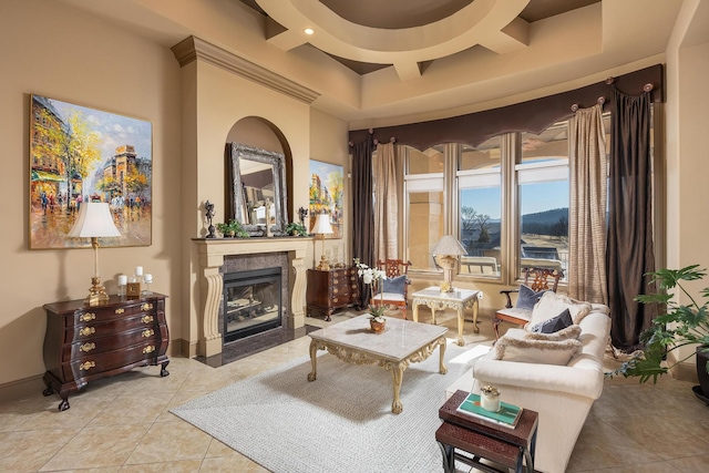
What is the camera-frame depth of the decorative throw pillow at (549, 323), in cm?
271.9
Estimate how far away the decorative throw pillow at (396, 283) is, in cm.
540.6
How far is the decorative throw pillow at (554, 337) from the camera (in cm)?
236.1
